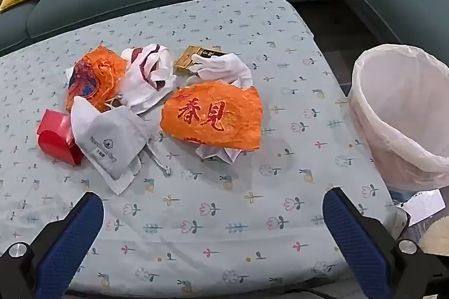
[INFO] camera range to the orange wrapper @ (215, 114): 30.9 cm
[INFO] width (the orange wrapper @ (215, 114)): 7.7 cm
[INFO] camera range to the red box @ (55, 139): 34.5 cm
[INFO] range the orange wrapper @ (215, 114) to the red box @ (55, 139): 23.7 cm
